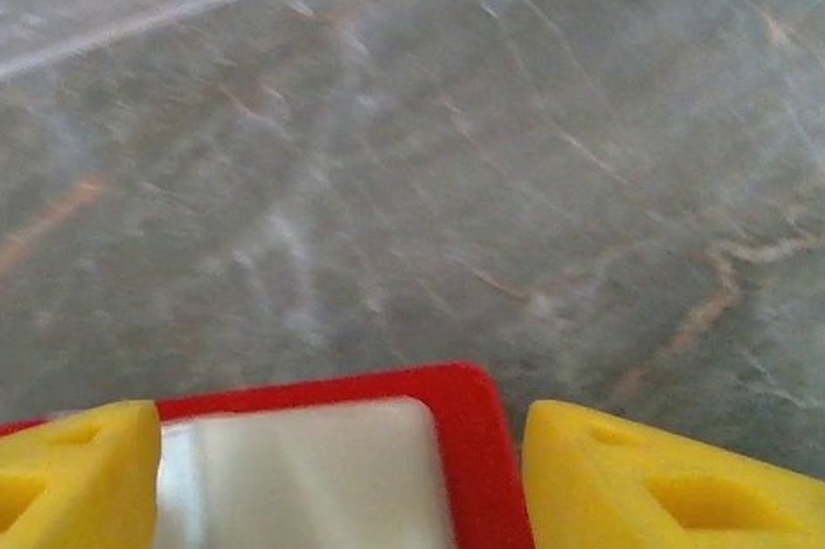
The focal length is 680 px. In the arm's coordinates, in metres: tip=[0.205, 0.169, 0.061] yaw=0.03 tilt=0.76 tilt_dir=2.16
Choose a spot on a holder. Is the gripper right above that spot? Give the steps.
Holder: pixel (482, 465)
Going straight down, the gripper lands at: (449, 392)
Error right in the image: about 0.006 m
Error up in the image: about -0.013 m
Image right, in the arm's axes = (cos(yaw), sin(yaw)) = (cos(0.03), sin(0.03)) = (1.000, 0.030)
Image up, in the arm's axes = (-sin(yaw), cos(yaw)) = (-0.030, 1.000)
Move = error right * image right + error up * image up = 0.006 * (1.000, 0.030) + (-0.013) * (-0.030, 1.000) = (0.006, -0.013) m
Target = tip + move = (0.205, 0.169) + (0.006, -0.013) = (0.211, 0.156) m
Distance to move = sqrt(0.006^2 + (-0.013)^2) = 0.014 m
Lined up (within 0.02 m)? 0.014 < 0.02, so yes
